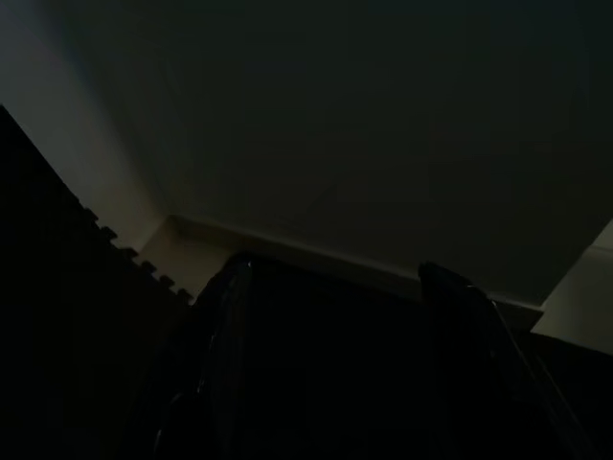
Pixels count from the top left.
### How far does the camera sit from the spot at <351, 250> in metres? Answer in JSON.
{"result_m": 0.835}

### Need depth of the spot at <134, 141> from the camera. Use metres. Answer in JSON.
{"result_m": 0.834}

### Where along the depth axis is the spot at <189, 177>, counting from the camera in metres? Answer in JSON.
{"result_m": 0.857}

